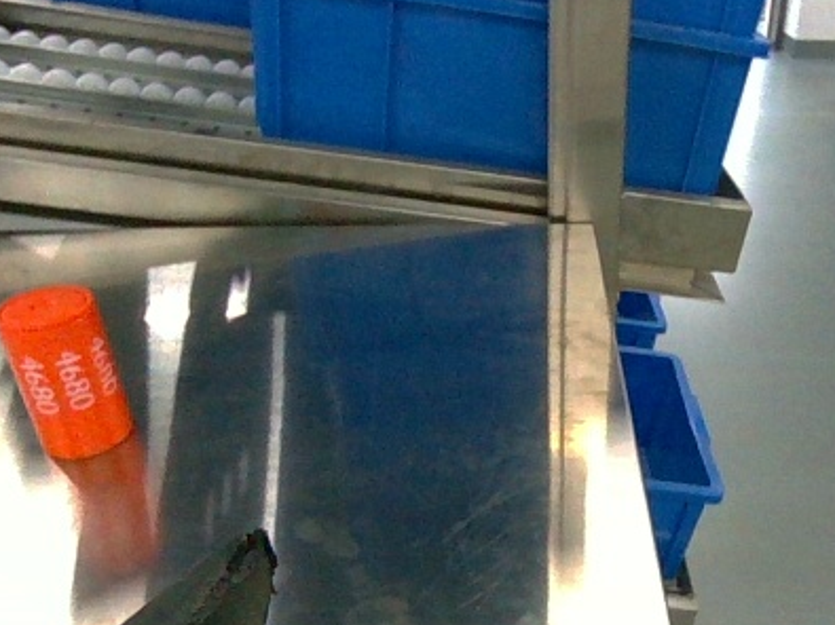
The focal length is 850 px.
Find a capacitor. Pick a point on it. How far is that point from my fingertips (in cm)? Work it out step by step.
Where the fingertips would meet: at (606, 555), depth ≈ 10.1 cm
Capacitor: at (62, 372), depth ≈ 43.2 cm
Ahead = object depth - fingertip depth = 43.2 - 10.1 = 33.1 cm
Right of the fingertips ≈ -25.0 cm
Down from the fingertips ≈ -1.9 cm
Straight-line distance = √(ahead² + right² + down²) = √(33.1² + (-25.0)² + (-1.9)²) = 41.5 cm
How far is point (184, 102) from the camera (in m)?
0.955
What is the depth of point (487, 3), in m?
0.741
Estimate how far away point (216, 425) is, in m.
0.490
